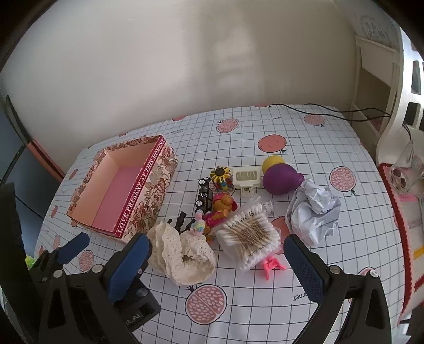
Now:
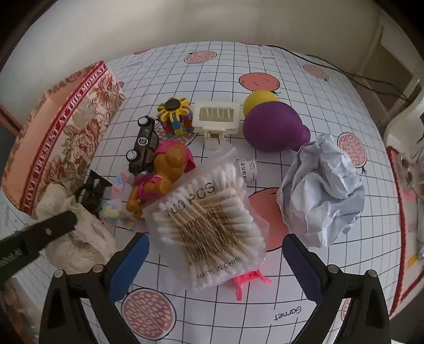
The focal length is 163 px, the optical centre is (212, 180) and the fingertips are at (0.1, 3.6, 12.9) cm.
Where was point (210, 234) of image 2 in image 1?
[253, 234]
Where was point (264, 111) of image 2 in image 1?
[274, 171]
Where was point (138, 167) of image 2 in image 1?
[203, 210]
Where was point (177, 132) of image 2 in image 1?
[223, 188]
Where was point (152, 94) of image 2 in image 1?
[199, 160]
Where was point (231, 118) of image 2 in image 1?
[255, 177]
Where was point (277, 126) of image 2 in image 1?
[283, 178]
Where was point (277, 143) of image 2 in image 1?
[284, 188]
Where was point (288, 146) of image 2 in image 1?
[290, 189]
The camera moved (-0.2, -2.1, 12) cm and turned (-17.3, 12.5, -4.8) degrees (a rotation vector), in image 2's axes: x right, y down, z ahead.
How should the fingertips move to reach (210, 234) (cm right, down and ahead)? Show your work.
Same point in image 1: (253, 234)
Lens distortion: too large to triangulate
Depth by eye ≈ 11.3 cm
Right of the camera ≈ -0.1 cm
Down from the camera ≈ 3.9 cm
From the fingertips = (right, down, depth) - fingertips = (-0.1, 3.9, 11.3) - (0.1, 3.6, 12.9) = (-0.2, 0.3, -1.6) cm
Is that point where the fingertips would close? yes
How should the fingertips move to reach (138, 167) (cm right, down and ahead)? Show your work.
Same point in image 1: (203, 210)
Lens distortion: too large to triangulate
Depth by eye ≈ 16.0 cm
Right of the camera ≈ -7.8 cm
Down from the camera ≈ -1.4 cm
From the fingertips = (right, down, depth) - fingertips = (-7.8, -1.4, 16.0) - (0.1, 3.6, 12.9) = (-7.9, -5.0, 3.1) cm
Is that point where the fingertips would close? no
